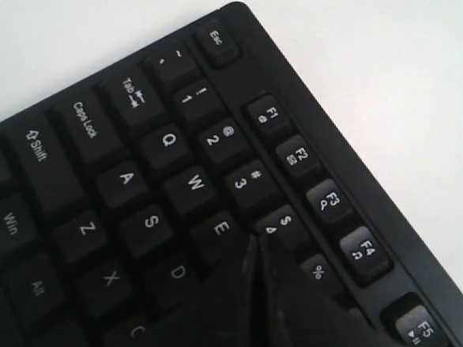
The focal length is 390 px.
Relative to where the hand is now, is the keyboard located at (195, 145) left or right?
left
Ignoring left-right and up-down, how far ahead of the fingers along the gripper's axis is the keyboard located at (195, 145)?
The keyboard located at (195, 145) is 0.03 m ahead.
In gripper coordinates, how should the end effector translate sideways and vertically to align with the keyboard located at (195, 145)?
It's 0.02 m left and 0.03 m up in the gripper's frame.
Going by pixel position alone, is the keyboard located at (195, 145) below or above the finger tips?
The keyboard located at (195, 145) appears above the finger tips in the picture.
